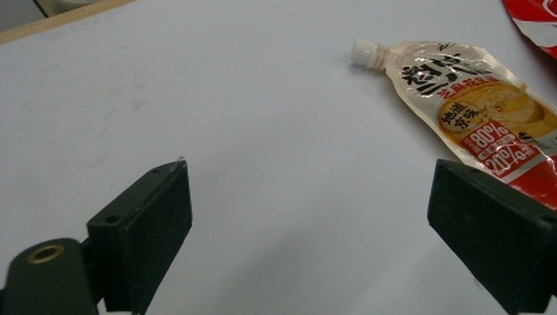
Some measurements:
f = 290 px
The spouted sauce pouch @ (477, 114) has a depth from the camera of 17 centimetres.
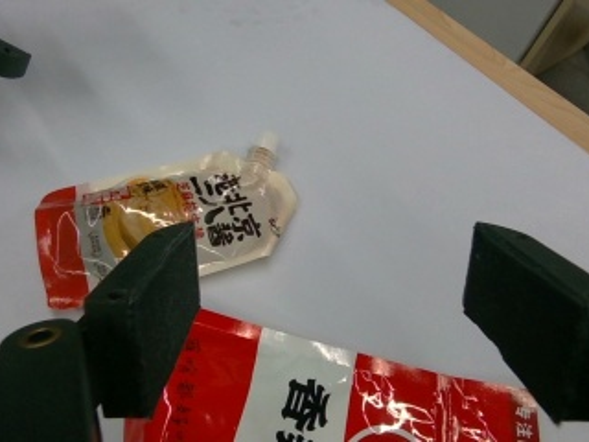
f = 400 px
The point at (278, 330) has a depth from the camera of 24 centimetres.
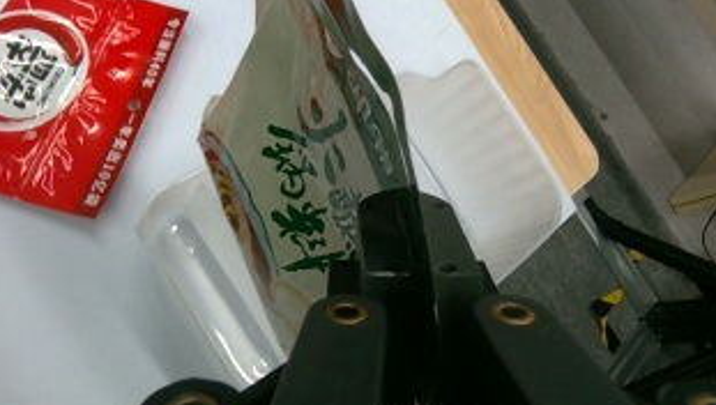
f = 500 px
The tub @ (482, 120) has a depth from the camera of 35 centimetres.
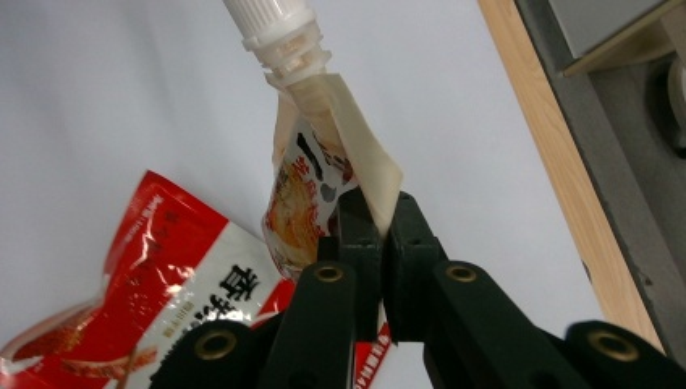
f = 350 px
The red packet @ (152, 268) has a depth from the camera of 23 centimetres.
